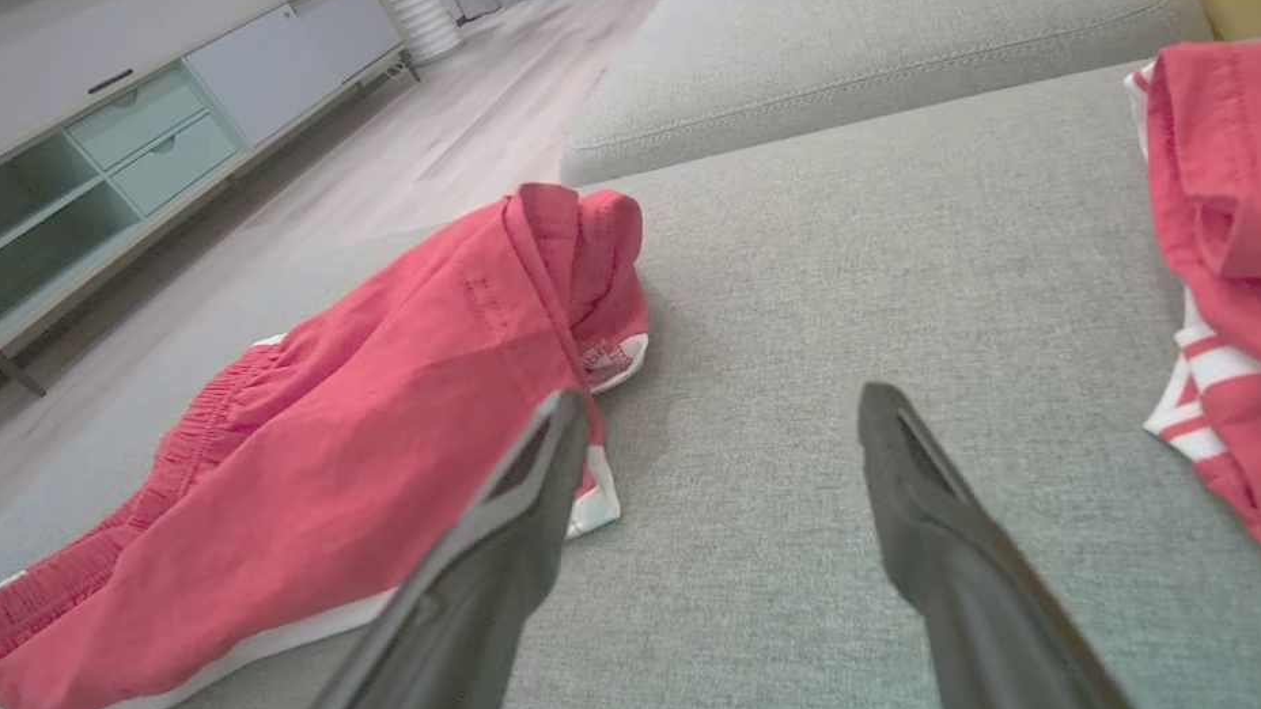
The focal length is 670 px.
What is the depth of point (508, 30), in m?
3.157
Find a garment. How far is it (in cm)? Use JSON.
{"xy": [321, 465], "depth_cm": 20.5}
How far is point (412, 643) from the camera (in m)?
0.066
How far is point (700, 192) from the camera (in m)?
0.368
